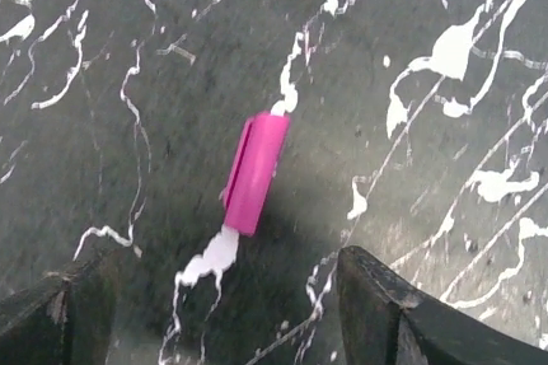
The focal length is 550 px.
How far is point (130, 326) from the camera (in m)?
0.196
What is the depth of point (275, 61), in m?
0.197
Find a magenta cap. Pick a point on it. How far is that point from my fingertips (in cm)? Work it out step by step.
Where the fingertips would meet: pixel (224, 258), depth ≈ 14.9 cm
Magenta cap: pixel (262, 139), depth ≈ 18.6 cm
Forward = object depth - fingertip depth = 18.6 - 14.9 = 3.7 cm
Right of the fingertips ≈ 1.1 cm
Down from the fingertips ≈ -3.6 cm
Straight-line distance = √(forward² + right² + down²) = √(3.7² + 1.1² + (-3.6)²) = 5.3 cm
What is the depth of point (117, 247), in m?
0.197
